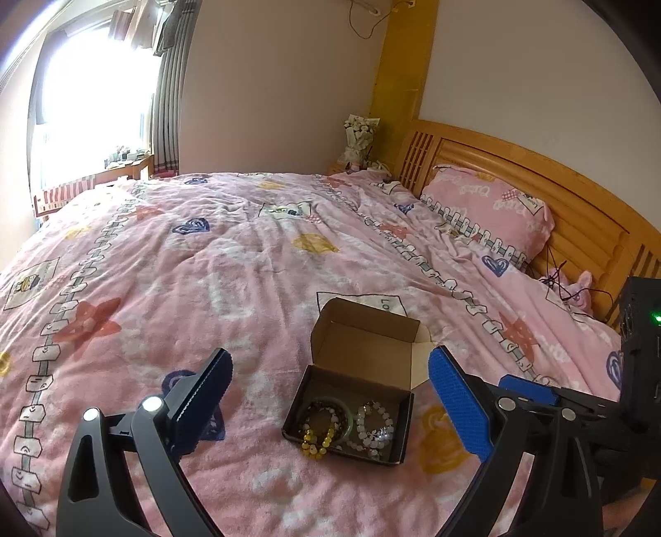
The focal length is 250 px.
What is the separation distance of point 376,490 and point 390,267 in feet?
1.684

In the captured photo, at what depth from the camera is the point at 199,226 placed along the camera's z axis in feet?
2.220

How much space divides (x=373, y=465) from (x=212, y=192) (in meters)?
1.049

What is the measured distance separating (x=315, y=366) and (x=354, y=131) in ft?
5.855

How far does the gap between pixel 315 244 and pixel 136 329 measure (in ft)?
1.617

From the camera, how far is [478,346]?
45.9cm

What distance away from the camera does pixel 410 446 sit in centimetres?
28.0

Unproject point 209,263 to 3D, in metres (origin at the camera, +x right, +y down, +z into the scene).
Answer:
(-0.272, -0.048, 0.534)

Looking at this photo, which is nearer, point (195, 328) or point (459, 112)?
point (195, 328)

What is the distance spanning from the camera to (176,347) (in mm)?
334

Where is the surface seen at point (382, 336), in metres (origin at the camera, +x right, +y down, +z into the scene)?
(0.086, 0.083, 0.398)

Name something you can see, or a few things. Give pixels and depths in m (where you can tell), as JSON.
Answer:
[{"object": "wooden headboard", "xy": [578, 198]}, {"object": "dark bead bracelet", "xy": [320, 413]}, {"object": "small black cardboard box", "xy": [400, 430], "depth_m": 0.286}, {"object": "pink pillow", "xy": [488, 211], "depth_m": 0.894}, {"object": "yellow bead bracelet", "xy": [316, 444]}, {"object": "green bangle", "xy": [349, 417]}]

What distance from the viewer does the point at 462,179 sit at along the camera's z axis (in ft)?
3.352

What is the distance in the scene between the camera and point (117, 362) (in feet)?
0.902

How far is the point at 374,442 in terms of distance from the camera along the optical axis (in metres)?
0.279

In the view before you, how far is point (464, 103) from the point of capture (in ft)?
3.314

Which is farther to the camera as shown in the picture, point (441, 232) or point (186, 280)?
point (441, 232)

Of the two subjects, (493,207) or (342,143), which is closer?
(493,207)
